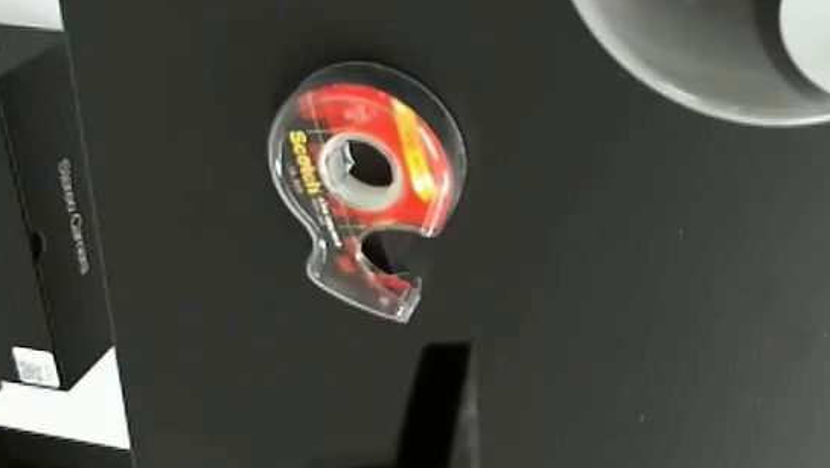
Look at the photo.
Could you tell me the width of the red tape dispenser? Round it. -> I'd estimate 0.06 m.
